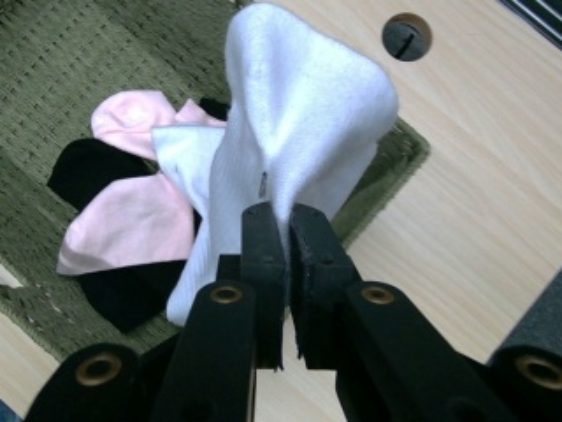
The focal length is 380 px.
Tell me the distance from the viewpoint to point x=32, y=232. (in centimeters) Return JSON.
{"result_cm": 33.7}
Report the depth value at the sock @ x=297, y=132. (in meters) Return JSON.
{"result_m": 0.117}
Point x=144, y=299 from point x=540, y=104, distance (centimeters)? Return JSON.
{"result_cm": 41.5}
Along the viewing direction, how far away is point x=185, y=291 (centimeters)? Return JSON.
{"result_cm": 30.8}
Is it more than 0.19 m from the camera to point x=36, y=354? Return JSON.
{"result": true}
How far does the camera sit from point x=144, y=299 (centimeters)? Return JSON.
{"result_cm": 33.2}
